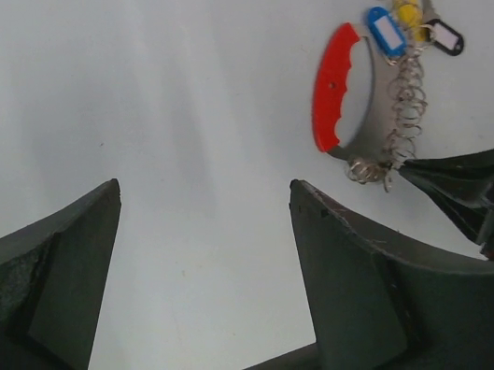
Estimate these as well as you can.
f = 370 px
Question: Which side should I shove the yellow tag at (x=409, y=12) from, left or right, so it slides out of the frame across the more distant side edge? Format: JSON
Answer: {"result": "right"}

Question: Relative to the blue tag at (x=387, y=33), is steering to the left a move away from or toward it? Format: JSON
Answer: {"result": "away from"}

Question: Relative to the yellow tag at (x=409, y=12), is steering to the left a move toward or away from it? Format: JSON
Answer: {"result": "away from"}

